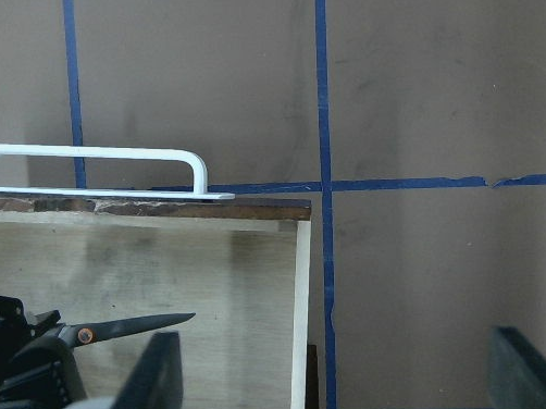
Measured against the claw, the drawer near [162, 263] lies left.
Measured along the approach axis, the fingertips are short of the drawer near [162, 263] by 21.8 cm.
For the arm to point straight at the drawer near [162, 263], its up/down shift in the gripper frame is 4.4 cm down.
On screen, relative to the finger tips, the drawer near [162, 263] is higher.
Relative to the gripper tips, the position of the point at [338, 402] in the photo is lower.
